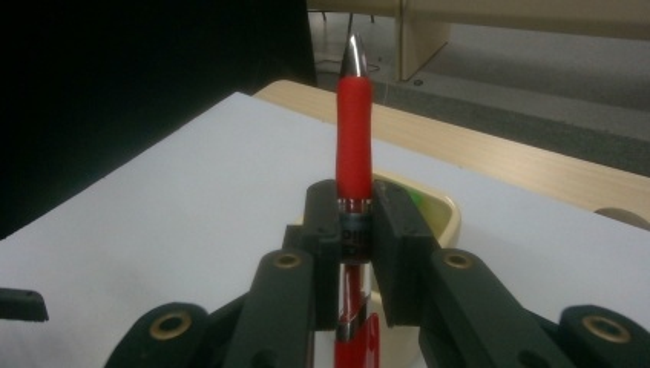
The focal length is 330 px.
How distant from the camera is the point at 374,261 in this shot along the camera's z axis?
0.279 ft

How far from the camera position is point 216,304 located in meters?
0.297

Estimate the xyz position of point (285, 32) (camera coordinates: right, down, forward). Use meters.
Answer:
(-0.144, -0.562, 1.238)

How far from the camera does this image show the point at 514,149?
0.409m

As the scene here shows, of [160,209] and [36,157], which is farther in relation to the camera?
[36,157]

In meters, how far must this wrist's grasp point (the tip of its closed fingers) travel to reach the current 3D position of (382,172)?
0.123

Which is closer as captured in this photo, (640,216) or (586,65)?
(640,216)

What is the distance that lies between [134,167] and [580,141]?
1536mm

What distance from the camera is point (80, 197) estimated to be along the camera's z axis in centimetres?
43.3

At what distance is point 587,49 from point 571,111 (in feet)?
2.000

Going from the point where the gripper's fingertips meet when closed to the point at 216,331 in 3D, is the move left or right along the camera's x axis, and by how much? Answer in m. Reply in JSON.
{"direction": "left", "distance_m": 0.029}

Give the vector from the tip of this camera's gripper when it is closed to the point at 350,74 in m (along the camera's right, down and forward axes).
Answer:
(-0.002, -0.036, -0.023)

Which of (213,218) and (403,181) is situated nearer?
(403,181)

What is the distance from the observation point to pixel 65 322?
305 mm

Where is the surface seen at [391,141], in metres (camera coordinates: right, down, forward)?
(0.090, -0.056, 0.448)

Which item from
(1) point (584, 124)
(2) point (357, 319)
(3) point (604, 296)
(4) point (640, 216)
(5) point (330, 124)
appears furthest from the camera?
(1) point (584, 124)

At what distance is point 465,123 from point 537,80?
1.685 feet

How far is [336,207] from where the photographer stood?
84 millimetres

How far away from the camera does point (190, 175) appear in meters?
0.432

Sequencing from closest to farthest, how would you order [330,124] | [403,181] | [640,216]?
[403,181] < [640,216] < [330,124]

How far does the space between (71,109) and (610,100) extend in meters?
1.986

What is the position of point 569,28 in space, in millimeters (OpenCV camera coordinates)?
(920, -584, 1241)

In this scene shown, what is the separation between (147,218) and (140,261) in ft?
0.201

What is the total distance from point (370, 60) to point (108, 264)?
1904 millimetres

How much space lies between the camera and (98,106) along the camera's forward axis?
0.831 meters

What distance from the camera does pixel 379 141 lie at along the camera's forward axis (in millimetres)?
424

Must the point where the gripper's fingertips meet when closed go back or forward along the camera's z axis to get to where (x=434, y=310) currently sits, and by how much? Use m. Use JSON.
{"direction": "back", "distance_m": 0.045}
